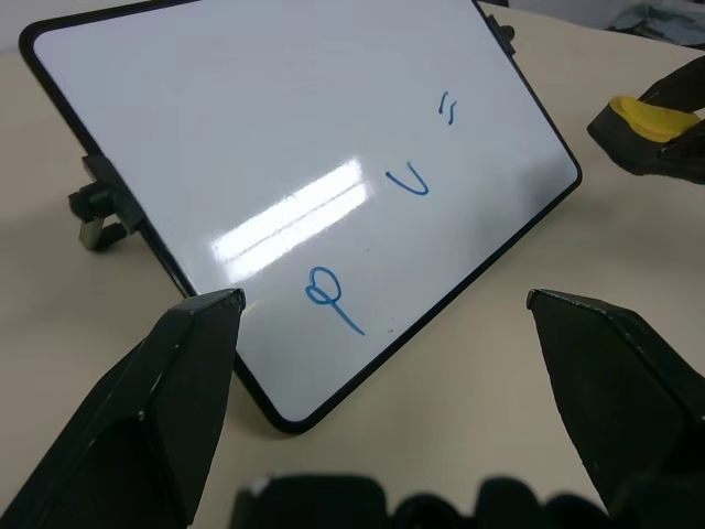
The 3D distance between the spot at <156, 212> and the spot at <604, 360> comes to 16.0 centimeters.
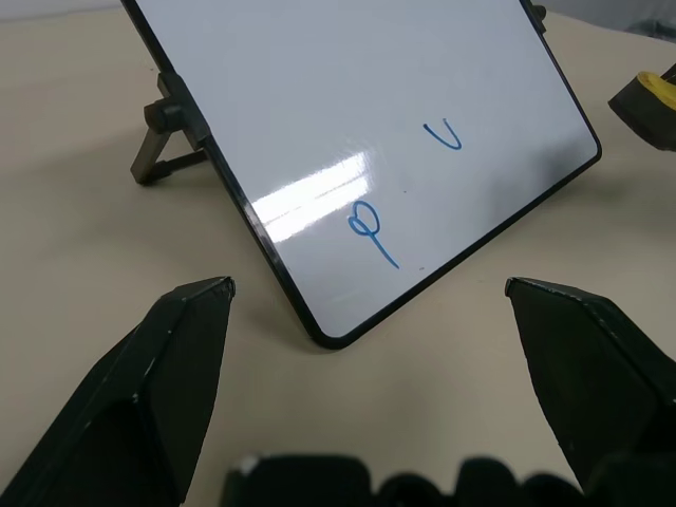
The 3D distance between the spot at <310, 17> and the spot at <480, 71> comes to 12.0 centimeters.
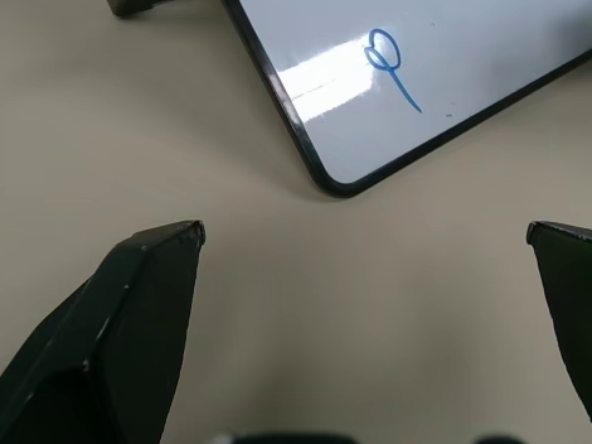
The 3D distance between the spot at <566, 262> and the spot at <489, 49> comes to 15.4 centimeters.
